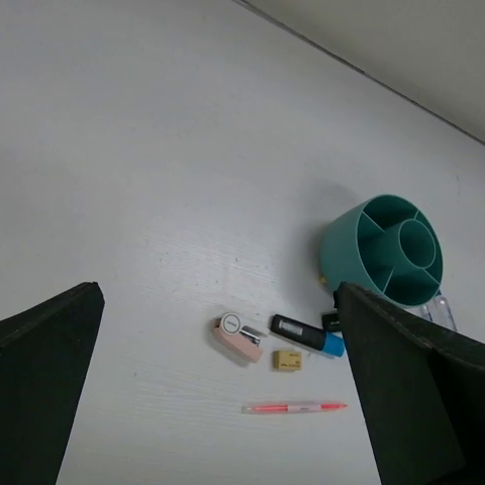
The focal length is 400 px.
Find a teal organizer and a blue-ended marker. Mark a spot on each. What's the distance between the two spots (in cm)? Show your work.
Teal organizer: pixel (380, 247), depth ≈ 48.4 cm
Blue-ended marker: pixel (313, 337), depth ≈ 49.8 cm
Offset across the image ≈ 13.9 cm
Depth offset = 49.8 − 48.4 = 1.4 cm
Total distance = √(offset across the image² + depth offset²) = √(13.9² + 1.4²) = 14.0 cm
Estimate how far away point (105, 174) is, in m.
0.460
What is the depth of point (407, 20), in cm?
62.4
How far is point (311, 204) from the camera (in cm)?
57.6
